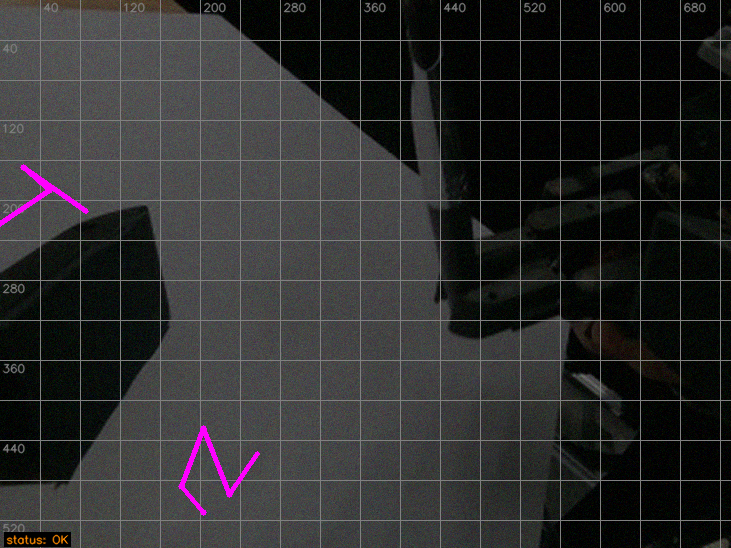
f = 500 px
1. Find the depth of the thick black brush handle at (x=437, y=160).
12.1 cm
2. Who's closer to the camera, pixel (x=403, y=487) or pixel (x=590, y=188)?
Pixel (x=590, y=188)
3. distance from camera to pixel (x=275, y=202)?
36.4 cm
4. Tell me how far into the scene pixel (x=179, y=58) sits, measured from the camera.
44.1 cm
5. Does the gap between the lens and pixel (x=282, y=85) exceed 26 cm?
Yes
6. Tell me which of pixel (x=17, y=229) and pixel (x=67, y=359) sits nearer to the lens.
Pixel (x=67, y=359)
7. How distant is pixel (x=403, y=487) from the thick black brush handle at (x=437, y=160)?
18.6 cm
